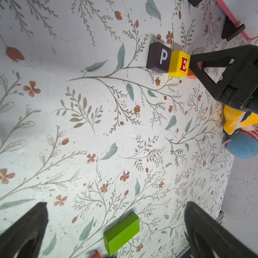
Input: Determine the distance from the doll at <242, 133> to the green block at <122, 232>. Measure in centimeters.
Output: about 40.1 cm
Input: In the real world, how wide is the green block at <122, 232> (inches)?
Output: about 1.4 in
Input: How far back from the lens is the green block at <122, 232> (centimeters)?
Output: about 21.8 cm
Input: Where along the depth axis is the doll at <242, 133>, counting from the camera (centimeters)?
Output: about 39.4 cm
